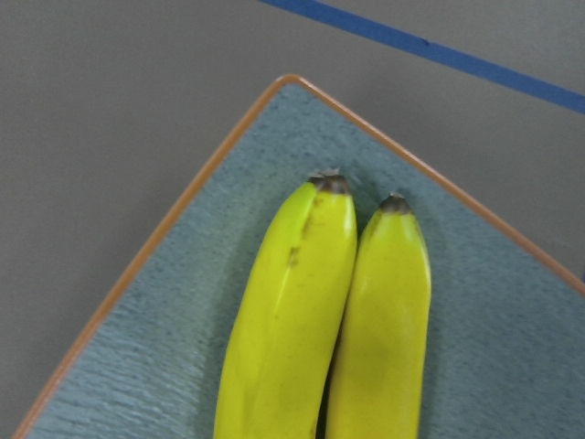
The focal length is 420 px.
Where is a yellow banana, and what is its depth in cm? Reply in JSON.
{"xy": [287, 324], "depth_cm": 15.3}
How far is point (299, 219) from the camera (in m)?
0.15
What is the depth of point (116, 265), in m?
0.22
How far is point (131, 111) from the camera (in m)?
0.22
